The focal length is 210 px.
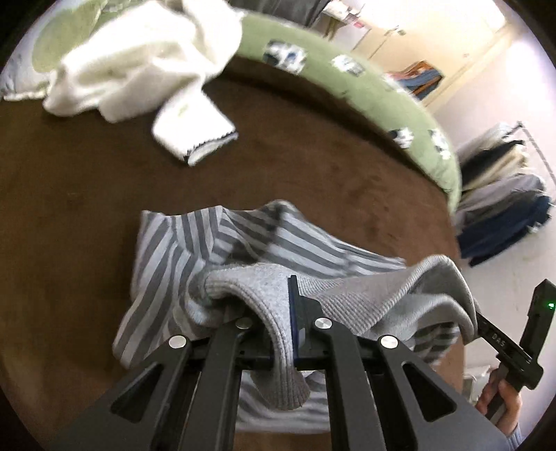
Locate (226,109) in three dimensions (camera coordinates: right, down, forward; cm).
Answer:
(-10.1, -23.3, 35.9)

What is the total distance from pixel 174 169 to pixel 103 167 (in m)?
0.114

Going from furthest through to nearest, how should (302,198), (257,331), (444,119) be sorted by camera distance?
1. (444,119)
2. (302,198)
3. (257,331)

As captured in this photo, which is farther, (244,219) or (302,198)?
(302,198)

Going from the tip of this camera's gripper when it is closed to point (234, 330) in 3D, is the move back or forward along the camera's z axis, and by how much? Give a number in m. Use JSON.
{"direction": "back", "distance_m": 0.056}

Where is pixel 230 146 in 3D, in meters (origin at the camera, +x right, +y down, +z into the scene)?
(-0.080, -0.137, 0.327)

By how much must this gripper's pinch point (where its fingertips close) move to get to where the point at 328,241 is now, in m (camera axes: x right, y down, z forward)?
(0.070, -0.018, 0.162)

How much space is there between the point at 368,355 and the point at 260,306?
0.046 m

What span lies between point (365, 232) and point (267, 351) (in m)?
0.351

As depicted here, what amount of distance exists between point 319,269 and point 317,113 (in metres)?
0.392

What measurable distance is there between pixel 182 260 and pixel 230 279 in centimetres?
14.0

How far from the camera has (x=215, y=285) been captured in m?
0.091

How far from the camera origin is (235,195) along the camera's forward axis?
0.958 feet

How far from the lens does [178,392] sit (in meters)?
0.047

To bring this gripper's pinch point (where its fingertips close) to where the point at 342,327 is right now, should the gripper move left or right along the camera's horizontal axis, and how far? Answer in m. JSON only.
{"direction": "right", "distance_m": 0.025}

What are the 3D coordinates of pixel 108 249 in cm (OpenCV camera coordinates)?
(-19.9, 2.4, 19.0)

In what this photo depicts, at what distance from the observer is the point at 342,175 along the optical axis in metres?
0.416

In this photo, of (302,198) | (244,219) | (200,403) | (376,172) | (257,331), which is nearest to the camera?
(200,403)

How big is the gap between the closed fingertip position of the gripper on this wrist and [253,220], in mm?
140

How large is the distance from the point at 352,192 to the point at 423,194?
1.157 feet

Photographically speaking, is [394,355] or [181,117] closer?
[394,355]

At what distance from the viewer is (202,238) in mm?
230

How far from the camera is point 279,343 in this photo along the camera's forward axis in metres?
0.068

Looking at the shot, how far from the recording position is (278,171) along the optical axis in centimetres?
34.6

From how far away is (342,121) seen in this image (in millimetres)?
479

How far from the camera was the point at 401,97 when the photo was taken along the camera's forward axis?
52.2 cm

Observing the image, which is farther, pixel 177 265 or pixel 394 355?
pixel 177 265
